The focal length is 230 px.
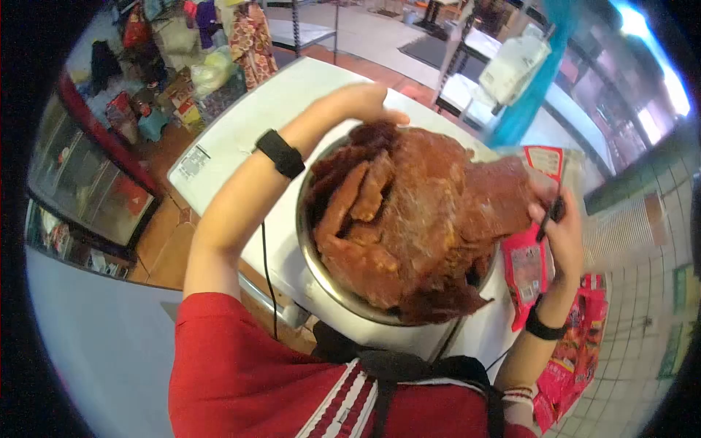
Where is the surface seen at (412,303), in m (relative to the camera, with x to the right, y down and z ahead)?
(0.066, 0.113, 0.308)

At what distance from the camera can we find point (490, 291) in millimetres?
476

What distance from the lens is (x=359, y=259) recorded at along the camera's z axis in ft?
0.881

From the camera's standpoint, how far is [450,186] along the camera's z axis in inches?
10.14

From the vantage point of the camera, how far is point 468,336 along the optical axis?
431 mm

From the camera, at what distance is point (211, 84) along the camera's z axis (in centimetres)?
106.6

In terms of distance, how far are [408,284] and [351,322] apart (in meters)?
0.203

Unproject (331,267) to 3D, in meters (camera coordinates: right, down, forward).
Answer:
(-0.050, 0.060, 0.313)

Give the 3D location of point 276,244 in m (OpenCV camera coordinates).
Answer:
(-0.184, 0.040, 0.434)

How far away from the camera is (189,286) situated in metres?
0.167

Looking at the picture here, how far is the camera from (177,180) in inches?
18.20

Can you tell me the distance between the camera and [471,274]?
0.324 m

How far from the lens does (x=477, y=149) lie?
63.8 centimetres

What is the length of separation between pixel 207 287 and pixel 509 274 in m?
0.592
